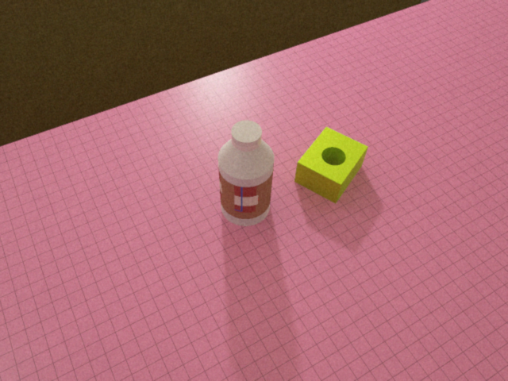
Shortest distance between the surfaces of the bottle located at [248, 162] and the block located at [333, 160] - 4.1 cm
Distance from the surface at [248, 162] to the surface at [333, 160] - 16.1 cm
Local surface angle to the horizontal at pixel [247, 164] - 57 deg
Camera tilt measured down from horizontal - 54 deg
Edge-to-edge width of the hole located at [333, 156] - 2.9 cm
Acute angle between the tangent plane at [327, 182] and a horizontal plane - 89 deg
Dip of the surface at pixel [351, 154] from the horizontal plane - 0 deg
